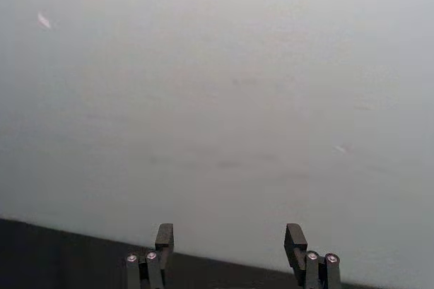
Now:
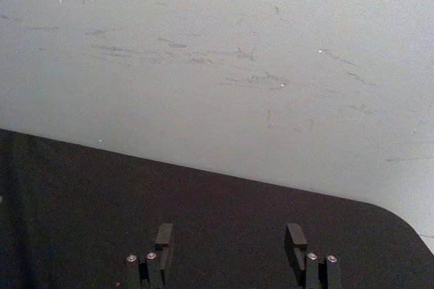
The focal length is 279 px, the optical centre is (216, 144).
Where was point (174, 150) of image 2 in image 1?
[209, 244]
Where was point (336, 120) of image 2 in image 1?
[366, 210]
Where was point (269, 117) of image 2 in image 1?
[298, 211]
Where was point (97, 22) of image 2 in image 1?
[136, 137]
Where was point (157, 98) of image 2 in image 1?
[191, 198]
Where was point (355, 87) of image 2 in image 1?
[380, 179]
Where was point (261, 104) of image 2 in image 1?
[289, 199]
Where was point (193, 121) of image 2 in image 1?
[224, 217]
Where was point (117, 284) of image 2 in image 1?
out of view
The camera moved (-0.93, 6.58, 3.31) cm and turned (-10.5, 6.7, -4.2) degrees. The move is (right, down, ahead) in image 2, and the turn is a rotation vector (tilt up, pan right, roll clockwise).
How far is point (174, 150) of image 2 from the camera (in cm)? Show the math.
Match in image 1: (209, 244)
Lens distortion: small
With the camera's turn undone = (209, 244) rotated by (10.5, -6.7, 4.2) degrees = (172, 188)
Shift in y = 188 - 150 = 38 px
Pixels from centre = 188 - 144 = 44 px
Depth = (focal length * move down - pixels from centre * move ahead) / shift = (279 * 6.58 - 44 * 3.31) / 38 = (1835.82 - 145.64) / 38 = 1690.18 / 38 = 44.5 cm
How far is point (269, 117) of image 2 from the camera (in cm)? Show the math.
Match in image 1: (298, 211)
Lens distortion: small
With the camera's turn undone = (298, 211) rotated by (10.5, -6.7, 4.2) degrees = (259, 162)
Shift in y = 162 - 117 = 45 px
Pixels from centre = 162 - 144 = 18 px
Depth = (focal length * move down - pixels from centre * move ahead) / shift = (279 * 6.58 - 18 * 3.31) / 45 = (1835.82 - 59.58) / 45 = 1776.24 / 45 = 39.5 cm
